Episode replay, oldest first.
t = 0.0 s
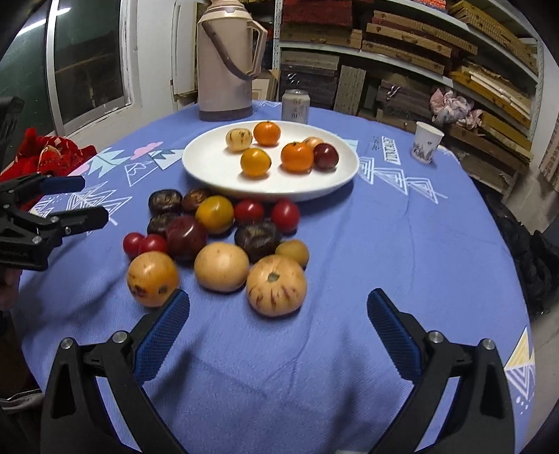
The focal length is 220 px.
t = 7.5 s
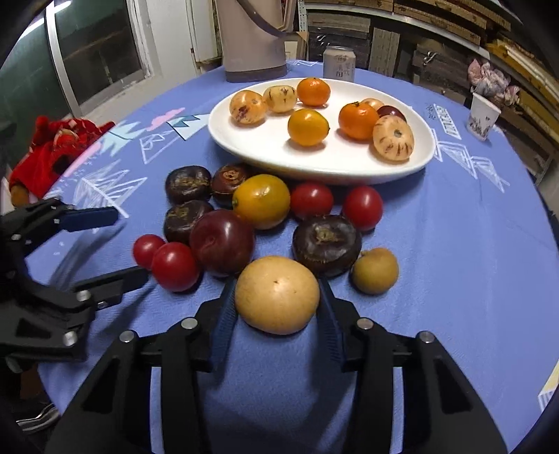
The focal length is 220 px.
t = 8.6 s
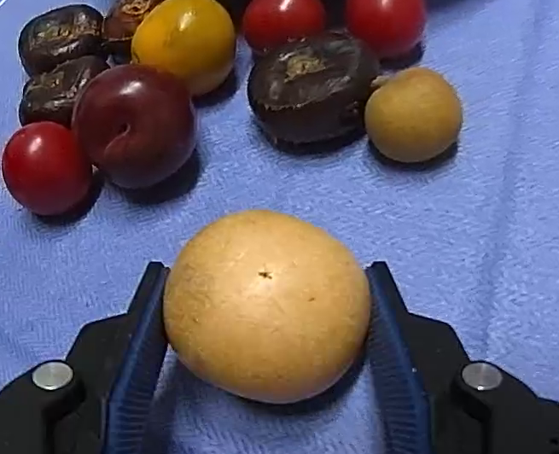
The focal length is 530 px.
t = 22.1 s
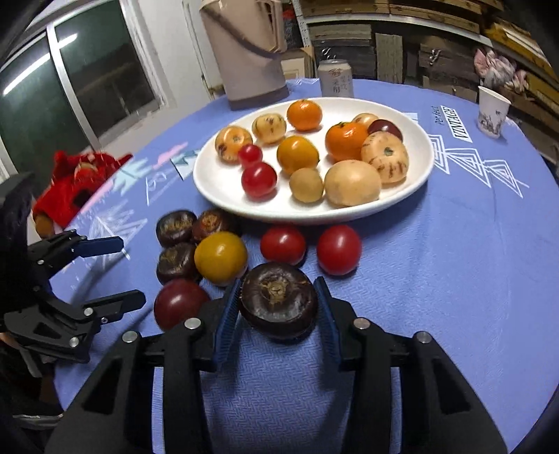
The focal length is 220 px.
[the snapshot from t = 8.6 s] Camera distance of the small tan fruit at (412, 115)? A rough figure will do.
Approx. 14 cm
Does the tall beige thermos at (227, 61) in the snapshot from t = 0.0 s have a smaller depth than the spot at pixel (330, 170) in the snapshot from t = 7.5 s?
No
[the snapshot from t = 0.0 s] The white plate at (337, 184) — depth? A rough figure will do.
Approx. 23 cm
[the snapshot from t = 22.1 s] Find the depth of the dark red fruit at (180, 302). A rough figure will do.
Approx. 11 cm
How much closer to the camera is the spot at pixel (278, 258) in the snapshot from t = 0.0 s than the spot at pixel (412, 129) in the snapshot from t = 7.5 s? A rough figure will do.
4 cm
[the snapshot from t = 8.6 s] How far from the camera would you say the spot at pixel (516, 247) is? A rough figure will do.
Approx. 14 cm
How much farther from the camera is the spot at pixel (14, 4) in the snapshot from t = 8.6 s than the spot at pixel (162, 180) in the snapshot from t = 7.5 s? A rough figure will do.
7 cm
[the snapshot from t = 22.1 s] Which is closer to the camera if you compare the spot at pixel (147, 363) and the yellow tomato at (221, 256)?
The spot at pixel (147, 363)
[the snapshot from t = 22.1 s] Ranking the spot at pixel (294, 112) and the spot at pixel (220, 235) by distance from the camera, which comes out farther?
The spot at pixel (294, 112)
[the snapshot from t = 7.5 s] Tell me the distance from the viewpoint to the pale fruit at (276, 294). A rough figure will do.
Approx. 10 cm
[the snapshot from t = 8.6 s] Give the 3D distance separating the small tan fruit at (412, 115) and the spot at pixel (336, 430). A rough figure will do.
Approx. 9 cm
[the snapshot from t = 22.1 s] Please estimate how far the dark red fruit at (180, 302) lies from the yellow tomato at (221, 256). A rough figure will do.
Approx. 4 cm
